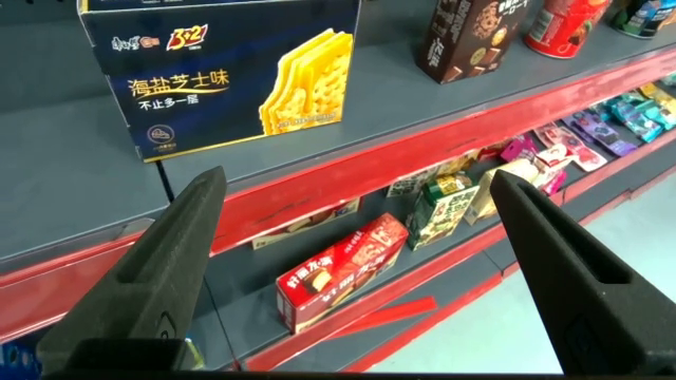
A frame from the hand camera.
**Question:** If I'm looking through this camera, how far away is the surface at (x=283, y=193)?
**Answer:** 260 millimetres.

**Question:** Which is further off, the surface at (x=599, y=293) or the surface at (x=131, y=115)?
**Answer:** The surface at (x=131, y=115).

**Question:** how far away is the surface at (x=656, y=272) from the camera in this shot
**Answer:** 1394 millimetres.

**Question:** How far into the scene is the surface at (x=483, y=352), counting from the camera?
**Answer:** 1143 millimetres.

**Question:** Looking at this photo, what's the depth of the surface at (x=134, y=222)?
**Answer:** 219 millimetres.

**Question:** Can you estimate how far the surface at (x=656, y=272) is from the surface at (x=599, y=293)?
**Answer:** 1846 millimetres.

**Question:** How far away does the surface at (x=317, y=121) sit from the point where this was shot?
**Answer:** 288 millimetres.

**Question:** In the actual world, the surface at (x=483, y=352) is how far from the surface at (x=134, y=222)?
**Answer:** 1229 millimetres.

